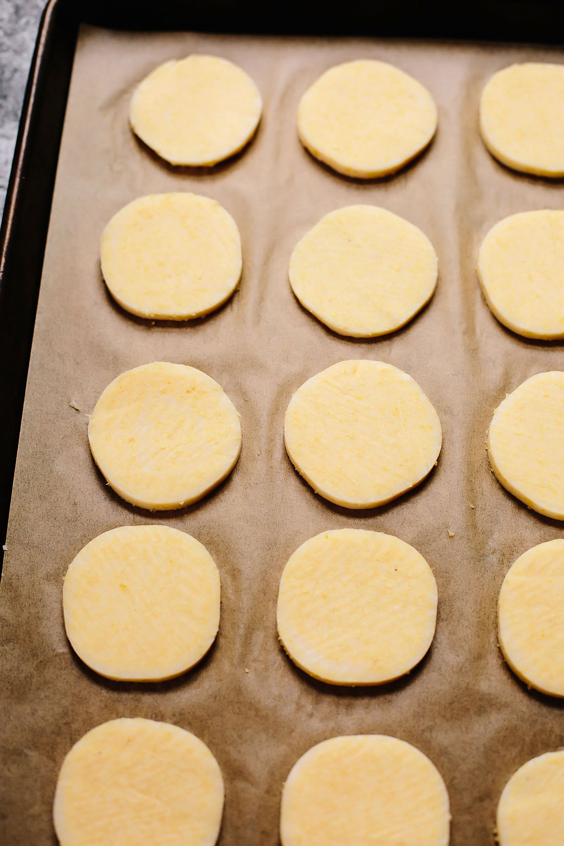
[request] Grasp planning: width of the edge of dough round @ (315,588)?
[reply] Just about 59 millimetres.
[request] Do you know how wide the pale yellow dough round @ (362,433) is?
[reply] The pale yellow dough round @ (362,433): about 61 millimetres.
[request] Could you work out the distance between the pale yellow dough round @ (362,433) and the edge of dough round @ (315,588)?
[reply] Roughly 63 millimetres.
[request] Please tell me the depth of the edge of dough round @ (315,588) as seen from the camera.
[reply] It's about 365 millimetres away.
